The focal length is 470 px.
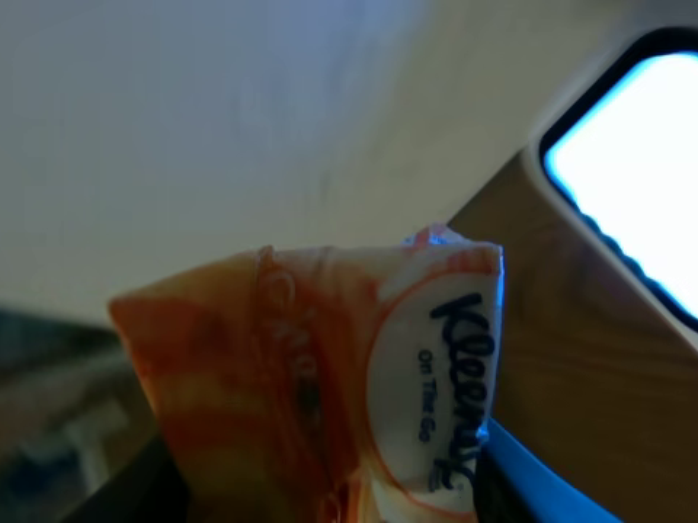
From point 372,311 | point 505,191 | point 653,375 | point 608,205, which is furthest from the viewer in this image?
point 505,191

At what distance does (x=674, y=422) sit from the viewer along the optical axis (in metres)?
0.26

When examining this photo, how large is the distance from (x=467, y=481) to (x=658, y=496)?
11.64 inches

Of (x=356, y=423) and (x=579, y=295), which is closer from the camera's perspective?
(x=356, y=423)

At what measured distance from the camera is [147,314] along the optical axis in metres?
0.07

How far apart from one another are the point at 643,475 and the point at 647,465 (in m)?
0.01

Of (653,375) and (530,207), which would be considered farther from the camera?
(530,207)

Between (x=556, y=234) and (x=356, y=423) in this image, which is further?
(x=556, y=234)

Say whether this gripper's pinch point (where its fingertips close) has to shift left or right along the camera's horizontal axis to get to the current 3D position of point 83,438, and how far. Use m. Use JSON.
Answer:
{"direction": "left", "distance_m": 0.381}

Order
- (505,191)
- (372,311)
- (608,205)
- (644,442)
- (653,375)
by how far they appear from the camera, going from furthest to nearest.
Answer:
(505,191) > (644,442) > (653,375) > (608,205) > (372,311)

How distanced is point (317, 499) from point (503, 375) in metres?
0.42

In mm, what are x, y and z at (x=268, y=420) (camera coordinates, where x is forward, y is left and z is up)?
(67, 12, -23)

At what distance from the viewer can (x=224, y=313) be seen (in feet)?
0.22

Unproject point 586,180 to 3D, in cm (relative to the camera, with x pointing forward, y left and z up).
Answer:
(14.6, -7.1, 2.4)

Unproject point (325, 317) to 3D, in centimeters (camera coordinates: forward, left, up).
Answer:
(6.6, 0.3, -0.8)

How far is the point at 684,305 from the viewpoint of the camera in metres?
0.15

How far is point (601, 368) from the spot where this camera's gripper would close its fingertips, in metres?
0.27

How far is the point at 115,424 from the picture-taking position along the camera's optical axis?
689 millimetres

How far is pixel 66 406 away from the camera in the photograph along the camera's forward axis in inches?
25.59

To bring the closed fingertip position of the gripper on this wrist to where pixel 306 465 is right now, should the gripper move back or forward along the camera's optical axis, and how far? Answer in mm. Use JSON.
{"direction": "back", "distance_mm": 27}

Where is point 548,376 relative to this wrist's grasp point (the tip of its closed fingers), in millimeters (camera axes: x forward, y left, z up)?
(277, -159, -54)

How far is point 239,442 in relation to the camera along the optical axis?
67 mm

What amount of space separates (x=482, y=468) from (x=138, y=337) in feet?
0.17

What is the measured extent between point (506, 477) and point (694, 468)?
0.26 metres

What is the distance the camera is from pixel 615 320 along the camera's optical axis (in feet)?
0.91

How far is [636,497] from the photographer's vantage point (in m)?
0.31
